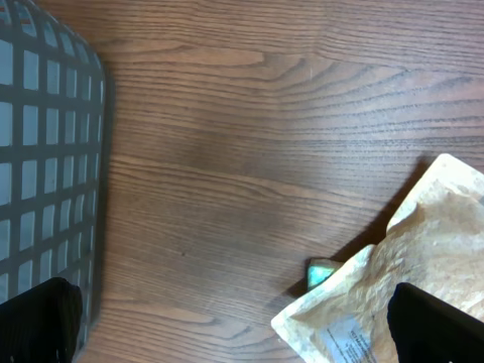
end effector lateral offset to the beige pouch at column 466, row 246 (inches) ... right: 6.7
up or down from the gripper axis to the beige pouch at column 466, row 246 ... down
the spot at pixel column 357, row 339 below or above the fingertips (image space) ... below
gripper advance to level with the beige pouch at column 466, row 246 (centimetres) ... 12.1
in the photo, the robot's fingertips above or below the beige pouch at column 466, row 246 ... below
